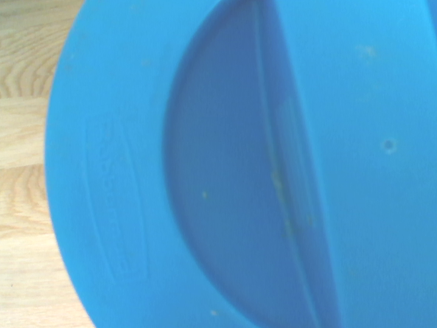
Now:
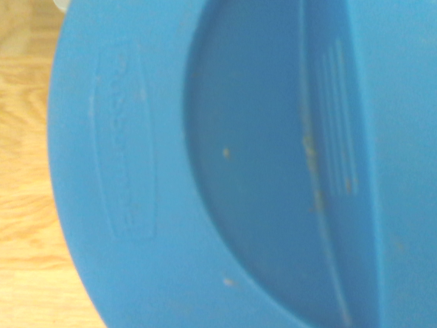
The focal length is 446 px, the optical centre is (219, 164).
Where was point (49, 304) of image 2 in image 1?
[4, 269]
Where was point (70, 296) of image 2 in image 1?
[23, 261]
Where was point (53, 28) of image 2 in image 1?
out of view
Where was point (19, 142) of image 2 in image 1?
out of view
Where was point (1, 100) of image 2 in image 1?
out of view
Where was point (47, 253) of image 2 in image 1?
out of view
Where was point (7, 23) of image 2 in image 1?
out of view
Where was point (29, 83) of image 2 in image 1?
out of view
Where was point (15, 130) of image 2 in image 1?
out of view
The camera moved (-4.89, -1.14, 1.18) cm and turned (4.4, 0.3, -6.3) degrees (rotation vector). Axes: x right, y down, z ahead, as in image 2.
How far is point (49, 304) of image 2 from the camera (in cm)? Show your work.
In image 1: (4, 269)
Lens distortion: small
Corrected for the turn = (4, 269) rotated by (-4.4, -0.3, 6.3) degrees = (-15, 281)
Parallax in x = -15 - 49 = -64 px
Pixels from centre = -15 - 219 = -234 px
Depth = (focal length · move right - pixels from centre · move ahead) / parallax = (446 · (-4.89) - (-234) · 1.18) / (-64) = (-2180.94 - (-276.12)) / (-64) = -1904.82 / (-64) = 29.8 cm
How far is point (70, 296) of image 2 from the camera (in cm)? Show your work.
In image 1: (23, 261)
Lens distortion: small
Corrected for the turn = (23, 261) rotated by (-4.4, -0.3, 6.3) degrees = (5, 275)
Parallax in x = 5 - 70 = -65 px
Pixels from centre = 5 - 219 = -214 px
Depth = (focal length · move right - pixels from centre · move ahead) / parallax = (446 · (-4.89) - (-214) · 1.18) / (-65) = (-2180.94 - (-252.52)) / (-65) = -1928.42 / (-65) = 29.7 cm
